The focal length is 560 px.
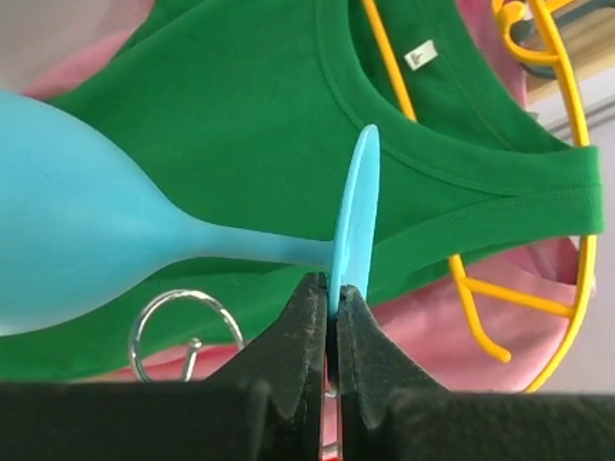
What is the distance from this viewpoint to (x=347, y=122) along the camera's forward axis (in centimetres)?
33.5

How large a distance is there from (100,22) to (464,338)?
0.437 metres

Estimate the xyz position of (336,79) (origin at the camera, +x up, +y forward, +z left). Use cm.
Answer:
(9.3, 34.1, -1.8)

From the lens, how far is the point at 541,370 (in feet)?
0.940

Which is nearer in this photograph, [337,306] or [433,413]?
[433,413]

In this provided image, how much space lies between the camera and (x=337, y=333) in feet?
0.346

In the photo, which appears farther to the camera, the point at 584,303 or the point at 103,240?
the point at 584,303

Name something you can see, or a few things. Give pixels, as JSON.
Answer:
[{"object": "yellow hanger", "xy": [541, 60]}]

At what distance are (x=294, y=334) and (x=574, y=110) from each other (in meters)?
0.232

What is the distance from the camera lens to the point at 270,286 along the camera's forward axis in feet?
1.089

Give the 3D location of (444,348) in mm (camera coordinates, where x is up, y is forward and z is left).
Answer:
(-71, 332, -82)

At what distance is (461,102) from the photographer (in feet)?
1.039

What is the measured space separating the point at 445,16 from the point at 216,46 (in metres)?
0.163

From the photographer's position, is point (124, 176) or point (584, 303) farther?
point (584, 303)

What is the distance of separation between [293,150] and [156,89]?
0.136 meters

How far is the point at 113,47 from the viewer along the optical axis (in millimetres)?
470

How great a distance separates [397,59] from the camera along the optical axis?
0.338 m

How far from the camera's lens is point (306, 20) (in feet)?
1.180
